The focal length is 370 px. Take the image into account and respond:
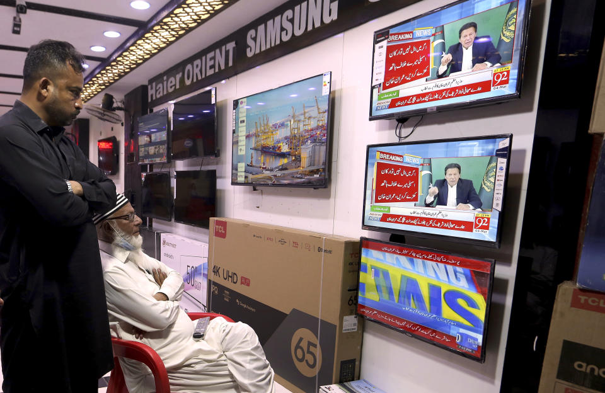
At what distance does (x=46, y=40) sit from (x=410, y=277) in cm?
180

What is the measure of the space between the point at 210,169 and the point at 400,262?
2592 mm

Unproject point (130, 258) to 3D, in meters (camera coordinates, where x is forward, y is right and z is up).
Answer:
(1.91, -0.88, -0.32)

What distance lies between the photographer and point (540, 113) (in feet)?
4.68

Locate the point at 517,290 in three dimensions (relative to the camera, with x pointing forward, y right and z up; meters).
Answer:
(1.48, 0.85, -0.37)

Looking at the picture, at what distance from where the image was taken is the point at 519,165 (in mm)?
1554

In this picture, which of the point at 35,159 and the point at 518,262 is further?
the point at 518,262

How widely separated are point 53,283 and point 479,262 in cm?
162

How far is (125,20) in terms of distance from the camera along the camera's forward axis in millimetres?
3344

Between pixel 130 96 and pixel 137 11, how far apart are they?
2880 mm

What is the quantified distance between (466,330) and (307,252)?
3.33ft

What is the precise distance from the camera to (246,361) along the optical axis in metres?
1.77

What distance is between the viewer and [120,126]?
258 inches

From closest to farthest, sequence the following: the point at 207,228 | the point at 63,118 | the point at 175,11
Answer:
1. the point at 63,118
2. the point at 175,11
3. the point at 207,228

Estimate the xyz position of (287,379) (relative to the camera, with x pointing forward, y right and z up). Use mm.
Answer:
(2482, -103, -1217)

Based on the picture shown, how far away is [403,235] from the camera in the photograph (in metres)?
1.94

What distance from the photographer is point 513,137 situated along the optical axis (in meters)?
1.59

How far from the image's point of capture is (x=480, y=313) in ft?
5.10

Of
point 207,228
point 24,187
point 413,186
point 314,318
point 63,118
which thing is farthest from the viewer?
point 207,228

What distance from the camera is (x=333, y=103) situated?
247cm

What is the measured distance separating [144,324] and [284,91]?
1.80 meters

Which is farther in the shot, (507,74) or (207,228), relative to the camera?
(207,228)

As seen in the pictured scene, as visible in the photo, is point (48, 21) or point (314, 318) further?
point (48, 21)
